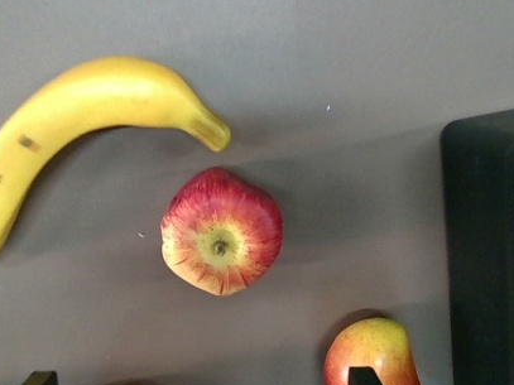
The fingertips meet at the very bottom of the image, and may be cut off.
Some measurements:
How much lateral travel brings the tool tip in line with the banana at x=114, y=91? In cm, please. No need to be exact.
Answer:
For the banana at x=114, y=91: 6 centimetres to the left.
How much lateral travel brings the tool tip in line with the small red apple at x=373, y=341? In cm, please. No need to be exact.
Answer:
For the small red apple at x=373, y=341: 10 centimetres to the right.
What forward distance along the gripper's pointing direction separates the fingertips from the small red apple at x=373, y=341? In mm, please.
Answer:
144 millimetres.
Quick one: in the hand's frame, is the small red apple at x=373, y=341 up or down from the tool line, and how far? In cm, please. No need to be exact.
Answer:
The gripper's vertical error to the small red apple at x=373, y=341, expressed in its own frame, is 4 centimetres down.
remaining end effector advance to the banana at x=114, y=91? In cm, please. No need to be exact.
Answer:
Around 10 centimetres forward.
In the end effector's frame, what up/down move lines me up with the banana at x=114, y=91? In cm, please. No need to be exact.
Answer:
The up/down move of the end effector in its own frame that lines it up with the banana at x=114, y=91 is 11 centimetres up.
